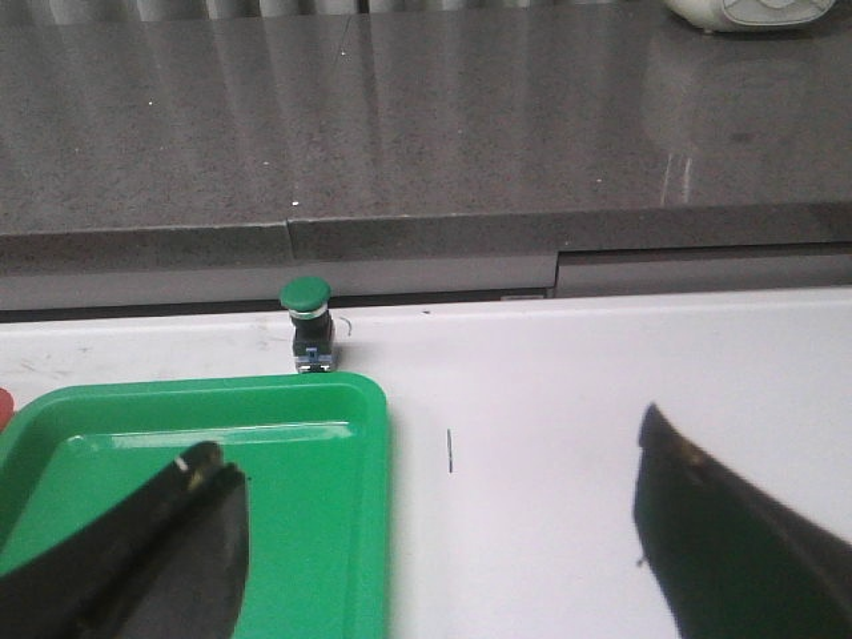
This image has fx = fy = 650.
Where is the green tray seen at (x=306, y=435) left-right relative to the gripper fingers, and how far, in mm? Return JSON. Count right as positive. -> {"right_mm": -89}
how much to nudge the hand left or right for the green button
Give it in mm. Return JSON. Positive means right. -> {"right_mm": -92}
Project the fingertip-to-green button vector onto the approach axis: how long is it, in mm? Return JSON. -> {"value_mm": 362}
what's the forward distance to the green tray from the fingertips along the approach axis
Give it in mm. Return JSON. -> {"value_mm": 313}
